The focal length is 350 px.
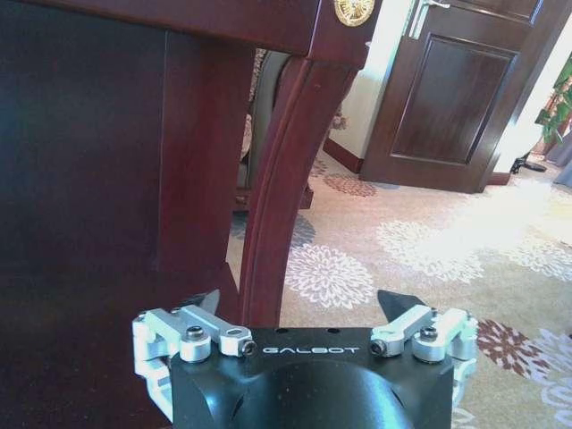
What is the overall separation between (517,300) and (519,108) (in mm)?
1273

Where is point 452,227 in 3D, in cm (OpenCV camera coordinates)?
(81.4, 4.9, 166.4)

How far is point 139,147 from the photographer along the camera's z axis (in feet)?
2.50

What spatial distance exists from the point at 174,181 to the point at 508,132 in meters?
2.02

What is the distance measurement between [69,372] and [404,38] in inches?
73.08

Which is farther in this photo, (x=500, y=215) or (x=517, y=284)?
(x=500, y=215)

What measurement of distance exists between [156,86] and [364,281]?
2.740 feet

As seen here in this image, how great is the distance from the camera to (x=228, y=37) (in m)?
0.33

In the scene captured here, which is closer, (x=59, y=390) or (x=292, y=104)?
(x=292, y=104)

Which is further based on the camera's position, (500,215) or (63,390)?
(500,215)

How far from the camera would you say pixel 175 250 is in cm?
89.9

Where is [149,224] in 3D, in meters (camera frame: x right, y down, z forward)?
(-0.322, 0.018, 0.849)

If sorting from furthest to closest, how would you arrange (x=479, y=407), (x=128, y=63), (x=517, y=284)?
(x=517, y=284) > (x=479, y=407) > (x=128, y=63)

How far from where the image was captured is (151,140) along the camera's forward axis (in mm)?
764

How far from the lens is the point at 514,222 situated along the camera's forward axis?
1.88 m

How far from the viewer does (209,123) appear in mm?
785

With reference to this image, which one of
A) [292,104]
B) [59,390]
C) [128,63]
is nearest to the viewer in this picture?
[292,104]

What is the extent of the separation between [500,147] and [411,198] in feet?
2.28

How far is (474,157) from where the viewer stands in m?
2.06

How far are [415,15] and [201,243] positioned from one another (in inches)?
59.73

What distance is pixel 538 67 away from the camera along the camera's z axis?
1.84 meters

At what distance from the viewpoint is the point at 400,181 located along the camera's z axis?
80.56 inches

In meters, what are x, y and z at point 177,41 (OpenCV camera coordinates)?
(-0.212, -0.355, 0.701)
